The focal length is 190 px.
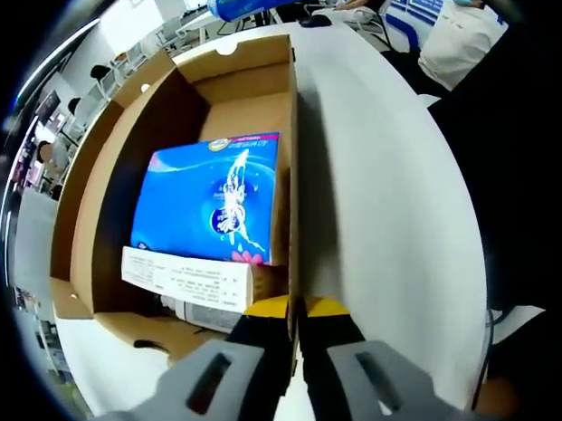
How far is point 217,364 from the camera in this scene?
1.81 inches

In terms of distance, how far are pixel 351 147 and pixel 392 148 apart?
50 mm

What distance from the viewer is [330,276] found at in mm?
151

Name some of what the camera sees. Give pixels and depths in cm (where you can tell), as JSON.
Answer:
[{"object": "white table", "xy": [386, 192], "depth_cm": 16.8}, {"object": "blue soft pack", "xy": [210, 196], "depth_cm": 12.2}, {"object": "white labelled packet", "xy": [187, 282], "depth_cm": 9.8}, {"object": "open cardboard shoe box", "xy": [292, 156]}]

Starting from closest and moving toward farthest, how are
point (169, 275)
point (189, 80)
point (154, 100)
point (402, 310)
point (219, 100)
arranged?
point (169, 275), point (402, 310), point (154, 100), point (189, 80), point (219, 100)

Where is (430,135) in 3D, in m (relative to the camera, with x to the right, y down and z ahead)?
(0.197, -0.102, 0.182)

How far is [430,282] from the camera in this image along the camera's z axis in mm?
131

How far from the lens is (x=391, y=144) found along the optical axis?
0.18 meters

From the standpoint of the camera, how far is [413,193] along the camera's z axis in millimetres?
163

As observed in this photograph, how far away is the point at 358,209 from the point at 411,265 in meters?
0.07

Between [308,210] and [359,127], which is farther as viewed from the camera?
[359,127]

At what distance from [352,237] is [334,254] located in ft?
0.07

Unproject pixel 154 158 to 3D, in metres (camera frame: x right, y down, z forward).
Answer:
(-0.123, -0.050, 0.150)

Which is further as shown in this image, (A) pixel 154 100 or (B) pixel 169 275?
(A) pixel 154 100

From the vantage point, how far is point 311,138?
0.20m

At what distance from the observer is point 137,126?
14.0cm

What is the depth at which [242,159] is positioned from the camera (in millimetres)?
128

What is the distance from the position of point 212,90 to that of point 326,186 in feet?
0.69
